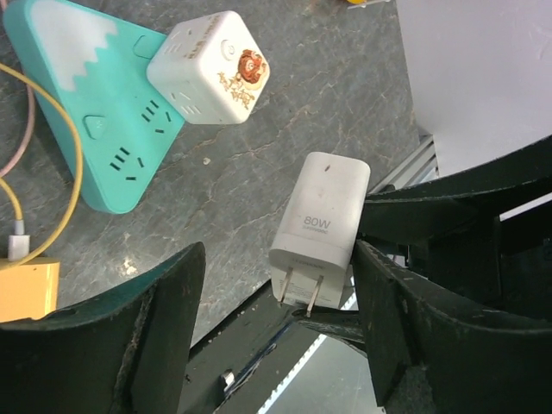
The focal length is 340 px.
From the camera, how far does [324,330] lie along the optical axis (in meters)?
0.165

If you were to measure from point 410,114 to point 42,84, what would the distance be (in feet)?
1.894

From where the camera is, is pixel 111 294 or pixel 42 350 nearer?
pixel 42 350

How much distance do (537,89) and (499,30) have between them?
4.48 inches

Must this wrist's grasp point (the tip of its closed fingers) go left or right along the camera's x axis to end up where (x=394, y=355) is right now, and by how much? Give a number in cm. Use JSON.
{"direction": "right", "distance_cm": 3.3}

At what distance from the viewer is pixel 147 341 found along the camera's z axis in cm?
8.5

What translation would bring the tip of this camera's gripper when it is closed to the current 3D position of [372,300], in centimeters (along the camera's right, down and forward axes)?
(3.2, 1.2, -3.7)

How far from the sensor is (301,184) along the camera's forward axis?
0.483 ft

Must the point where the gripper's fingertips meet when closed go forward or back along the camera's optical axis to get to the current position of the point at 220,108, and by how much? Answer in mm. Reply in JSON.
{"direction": "forward", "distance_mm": 79}

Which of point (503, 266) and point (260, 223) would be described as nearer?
point (503, 266)

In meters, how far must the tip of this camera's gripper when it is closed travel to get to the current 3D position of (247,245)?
0.212

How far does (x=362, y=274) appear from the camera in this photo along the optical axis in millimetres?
126

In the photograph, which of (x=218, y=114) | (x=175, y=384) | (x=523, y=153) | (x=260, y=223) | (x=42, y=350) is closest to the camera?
(x=42, y=350)

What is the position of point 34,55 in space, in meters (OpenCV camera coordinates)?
(-0.138, -0.085, 0.187)

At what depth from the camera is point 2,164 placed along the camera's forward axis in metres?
0.211

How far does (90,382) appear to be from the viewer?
0.062m

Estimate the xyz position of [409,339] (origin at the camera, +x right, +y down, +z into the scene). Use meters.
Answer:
(0.031, 0.032, 0.081)

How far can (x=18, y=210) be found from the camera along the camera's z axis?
205mm

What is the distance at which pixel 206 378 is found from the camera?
1.067 ft

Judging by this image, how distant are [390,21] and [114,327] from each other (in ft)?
2.059

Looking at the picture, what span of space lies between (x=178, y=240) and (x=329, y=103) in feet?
0.886

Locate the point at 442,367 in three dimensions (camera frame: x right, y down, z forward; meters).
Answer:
(0.031, 0.031, 0.065)

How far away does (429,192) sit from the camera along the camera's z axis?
0.166 m

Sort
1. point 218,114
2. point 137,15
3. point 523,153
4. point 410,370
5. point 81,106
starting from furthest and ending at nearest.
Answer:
1. point 137,15
2. point 218,114
3. point 81,106
4. point 523,153
5. point 410,370

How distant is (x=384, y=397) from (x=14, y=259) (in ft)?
0.724

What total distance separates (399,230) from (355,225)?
6.6 cm

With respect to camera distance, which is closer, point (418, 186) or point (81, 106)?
point (418, 186)
